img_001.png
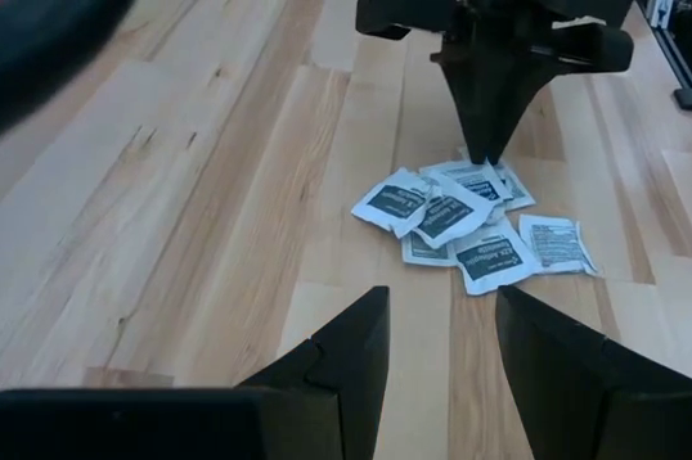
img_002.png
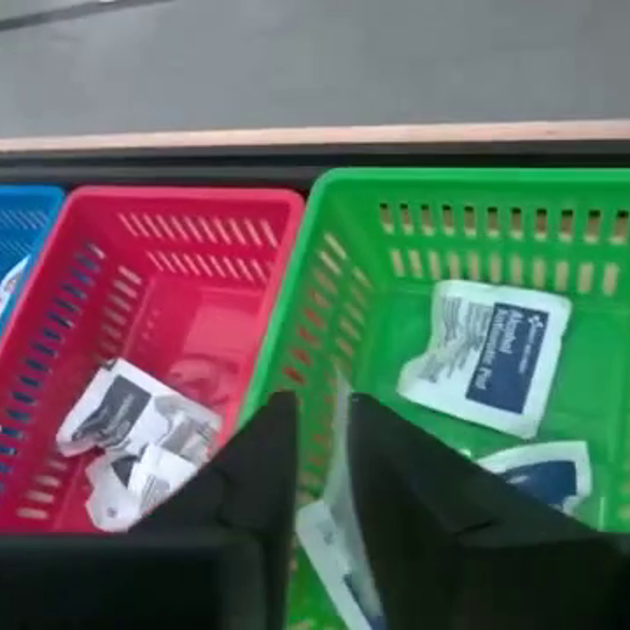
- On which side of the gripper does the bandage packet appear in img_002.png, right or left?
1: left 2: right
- 2
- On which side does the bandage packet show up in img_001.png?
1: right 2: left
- 1
